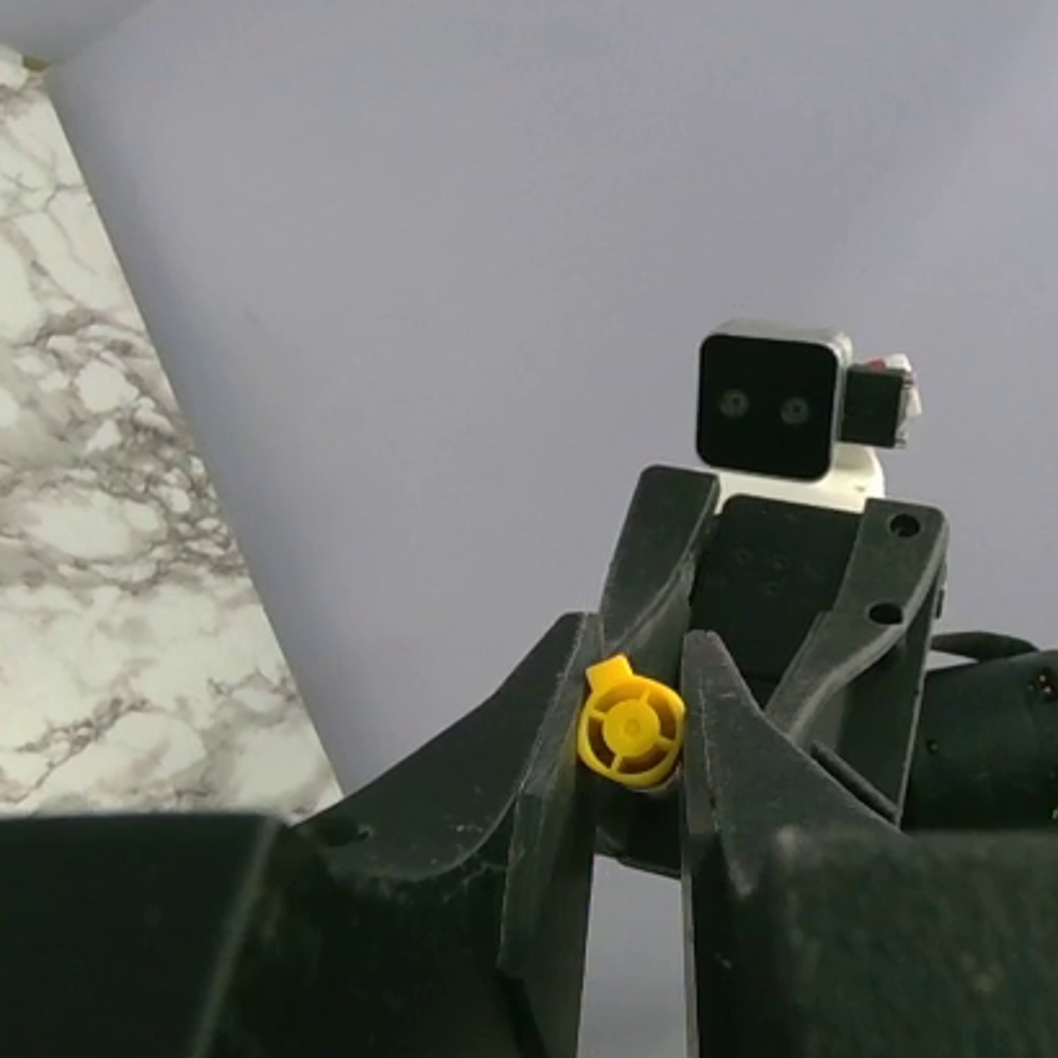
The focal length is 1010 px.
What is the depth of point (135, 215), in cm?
83.2
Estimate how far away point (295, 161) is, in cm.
80.4
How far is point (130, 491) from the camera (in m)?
0.738
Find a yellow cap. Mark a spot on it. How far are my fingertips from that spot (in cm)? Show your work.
Where the fingertips would meet: pixel (631, 653), depth ≈ 14.9 cm
Yellow cap: pixel (630, 726), depth ≈ 11.7 cm
Ahead = object depth − fingertip depth = 11.7 − 14.9 = -3.2 cm
Right of the fingertips ≈ 0.1 cm
Down from the fingertips ≈ 0.4 cm
Straight-line distance = √(ahead² + right² + down²) = √((-3.2)² + 0.1² + 0.4²) = 3.2 cm
